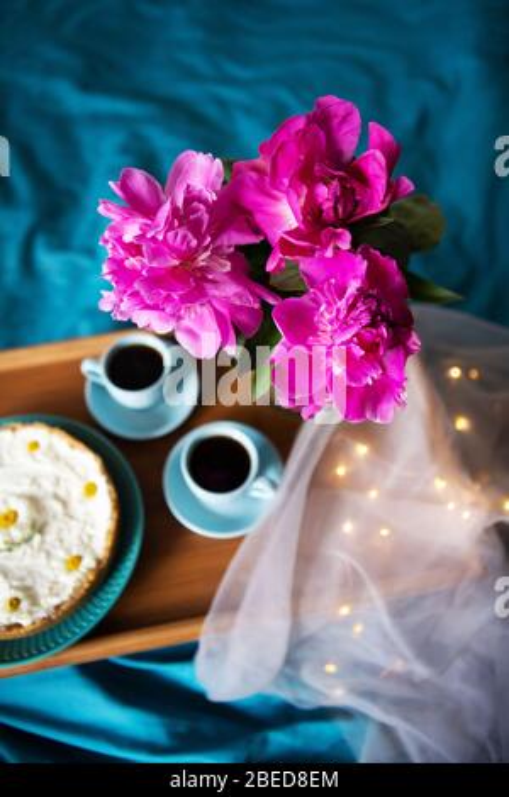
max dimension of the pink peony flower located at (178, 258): 14 centimeters
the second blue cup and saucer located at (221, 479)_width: 11 centimeters
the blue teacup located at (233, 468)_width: 8 centimeters
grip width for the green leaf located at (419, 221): 4 centimeters
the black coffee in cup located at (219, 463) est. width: 6 centimeters
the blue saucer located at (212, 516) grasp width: 11 centimeters
